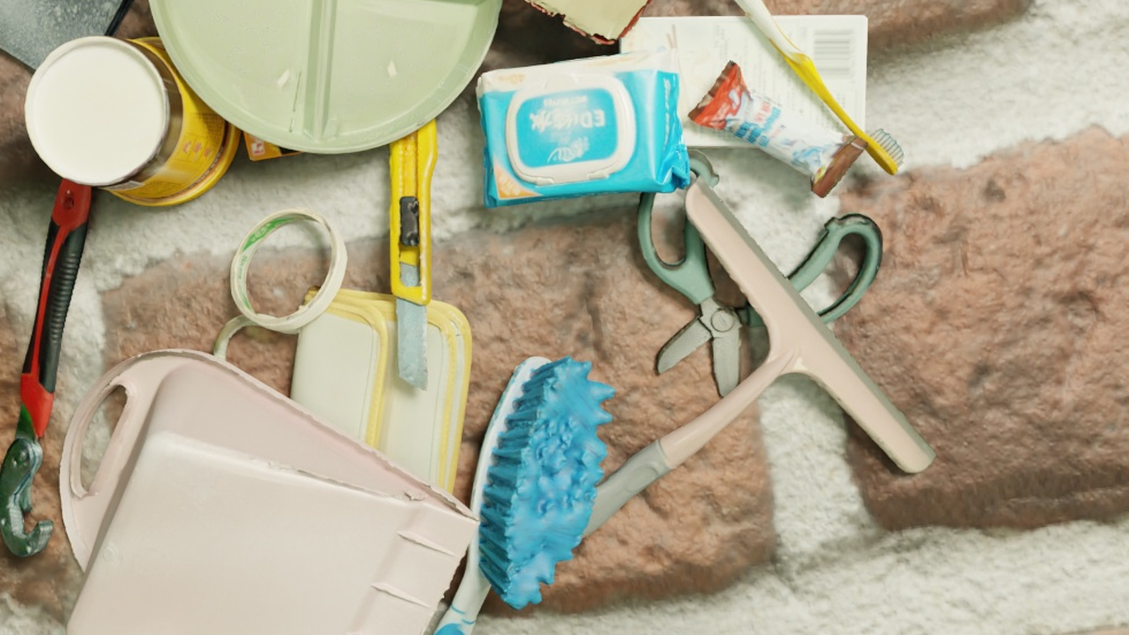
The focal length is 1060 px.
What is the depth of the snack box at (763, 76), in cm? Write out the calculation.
Edges: (619, 49), (867, 46)
Physical size across the line of sight ≈ 16.3 cm
Size in the image = √((867 - 619)² + (49 - 46)²) = 248 px
Depth = focal length × physical size / size in the image = 1060 × 16.3 / 248 = 69.7 cm
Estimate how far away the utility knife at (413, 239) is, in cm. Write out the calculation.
Edges: (413, 134), (413, 387)
Physical size across the line of sight ≈ 16.7 cm
Size in the image = 387 - 134 = 253 px
Depth = focal length × physical size / size in the image = 1060 × 16.7 / 253 = 70.0 cm
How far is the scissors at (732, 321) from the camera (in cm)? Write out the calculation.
Edges: (639, 251), (883, 251)
Physical size across the line of sight ≈ 16.1 cm
Size in the image = 883 - 639 = 244 px
Depth = focal length × physical size / size in the image = 1060 × 16.1 / 244 = 69.9 cm
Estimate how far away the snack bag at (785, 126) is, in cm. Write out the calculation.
Edges: (708, 90), (844, 174)
Physical size across the line of sight ≈ 10.1 cm
Size in the image = √((844 - 708)² + (174 - 90)²) = 160 px
Depth = focal length × physical size / size in the image = 1060 × 10.1 / 160 = 66.9 cm
